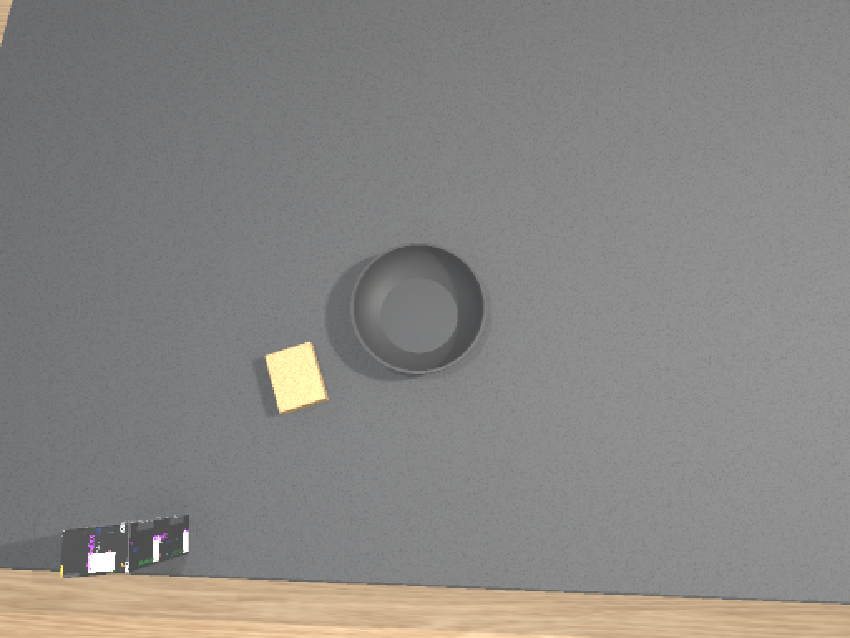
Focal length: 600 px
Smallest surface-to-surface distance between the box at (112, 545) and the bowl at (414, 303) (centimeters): 19.3
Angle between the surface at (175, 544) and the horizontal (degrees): 90
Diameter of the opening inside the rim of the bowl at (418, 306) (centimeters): 10.9
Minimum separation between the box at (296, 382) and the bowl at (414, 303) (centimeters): 4.0
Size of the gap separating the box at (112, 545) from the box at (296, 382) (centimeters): 10.8
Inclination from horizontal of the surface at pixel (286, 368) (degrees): 0
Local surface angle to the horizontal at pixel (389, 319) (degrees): 1
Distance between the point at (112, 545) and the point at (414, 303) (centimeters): 28.8
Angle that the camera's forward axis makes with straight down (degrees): 15
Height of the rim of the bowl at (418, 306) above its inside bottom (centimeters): 2.8
